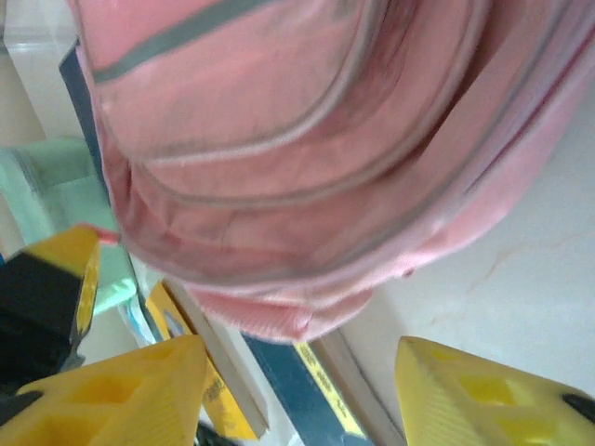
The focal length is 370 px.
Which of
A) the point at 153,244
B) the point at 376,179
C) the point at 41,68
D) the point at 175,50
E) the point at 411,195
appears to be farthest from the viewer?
the point at 41,68

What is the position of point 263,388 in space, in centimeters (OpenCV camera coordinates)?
(-3.4, 17.3, 38.0)

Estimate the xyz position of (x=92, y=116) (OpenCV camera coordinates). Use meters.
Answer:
(-0.241, -0.127, 0.430)

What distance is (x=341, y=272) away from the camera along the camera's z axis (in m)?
0.135

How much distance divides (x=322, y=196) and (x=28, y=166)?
44.8 centimetres

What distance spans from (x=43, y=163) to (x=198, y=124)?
0.388 meters

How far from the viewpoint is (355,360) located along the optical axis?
0.851 feet

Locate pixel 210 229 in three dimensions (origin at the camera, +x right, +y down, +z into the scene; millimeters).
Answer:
(-49, 3, 212)

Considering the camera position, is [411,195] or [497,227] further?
[497,227]

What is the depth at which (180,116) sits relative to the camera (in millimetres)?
187

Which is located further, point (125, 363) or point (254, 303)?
point (254, 303)

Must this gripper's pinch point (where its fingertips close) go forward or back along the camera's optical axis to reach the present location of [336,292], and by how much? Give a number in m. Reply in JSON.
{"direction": "forward", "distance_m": 0.052}

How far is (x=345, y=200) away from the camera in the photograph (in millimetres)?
158

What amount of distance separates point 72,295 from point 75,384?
6.58 inches

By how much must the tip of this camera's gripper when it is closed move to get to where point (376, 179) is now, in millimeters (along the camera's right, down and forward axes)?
(31, -51, 51)

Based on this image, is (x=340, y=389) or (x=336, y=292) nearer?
(x=336, y=292)

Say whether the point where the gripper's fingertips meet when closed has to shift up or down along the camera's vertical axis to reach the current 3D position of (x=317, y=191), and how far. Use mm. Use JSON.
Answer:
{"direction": "up", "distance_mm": 47}

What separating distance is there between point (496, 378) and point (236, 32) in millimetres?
147

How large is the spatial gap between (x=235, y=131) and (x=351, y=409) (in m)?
0.205

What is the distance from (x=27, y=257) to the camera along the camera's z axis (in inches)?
8.13

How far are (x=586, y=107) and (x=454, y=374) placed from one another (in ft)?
0.367

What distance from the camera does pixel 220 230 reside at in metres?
0.207

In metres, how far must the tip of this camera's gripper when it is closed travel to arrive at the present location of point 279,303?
0.080

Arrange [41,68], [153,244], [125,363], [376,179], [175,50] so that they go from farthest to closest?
[41,68]
[153,244]
[175,50]
[376,179]
[125,363]

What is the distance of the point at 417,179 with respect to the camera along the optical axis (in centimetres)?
11.9

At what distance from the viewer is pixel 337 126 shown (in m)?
0.144

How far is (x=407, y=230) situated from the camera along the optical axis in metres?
0.119
